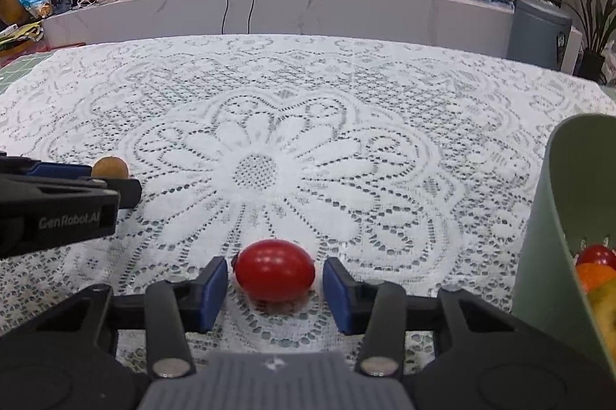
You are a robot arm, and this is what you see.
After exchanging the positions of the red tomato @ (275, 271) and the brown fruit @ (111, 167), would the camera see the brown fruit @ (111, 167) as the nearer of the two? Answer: Yes
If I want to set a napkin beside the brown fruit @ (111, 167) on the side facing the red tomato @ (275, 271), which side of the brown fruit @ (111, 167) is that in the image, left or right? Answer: Right
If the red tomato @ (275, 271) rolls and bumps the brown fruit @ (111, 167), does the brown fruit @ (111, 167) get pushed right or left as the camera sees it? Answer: Left
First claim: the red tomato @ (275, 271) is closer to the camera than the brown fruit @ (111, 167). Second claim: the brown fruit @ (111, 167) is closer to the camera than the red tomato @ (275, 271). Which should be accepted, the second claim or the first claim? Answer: The first claim
